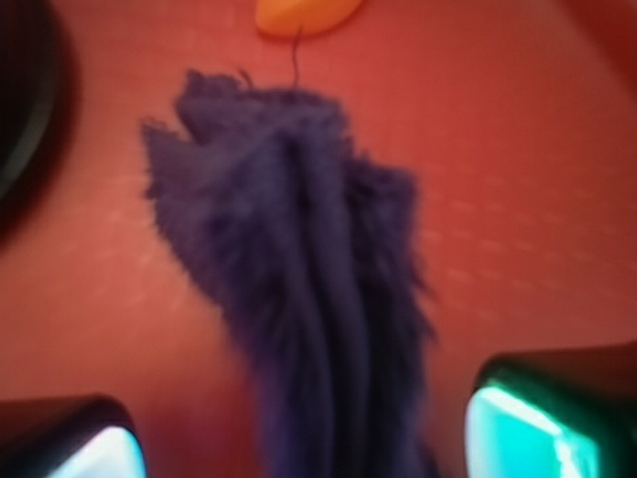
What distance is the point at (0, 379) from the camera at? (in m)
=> Maybe 0.086 meters.
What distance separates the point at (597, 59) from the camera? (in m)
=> Its depth is about 0.125 meters.
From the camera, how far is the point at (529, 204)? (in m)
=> 0.113 meters or so.
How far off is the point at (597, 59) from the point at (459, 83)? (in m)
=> About 0.046 meters.
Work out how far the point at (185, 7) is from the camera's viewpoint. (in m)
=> Its depth is about 0.111 meters.
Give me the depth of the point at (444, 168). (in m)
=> Roughly 0.112 meters from the viewpoint.
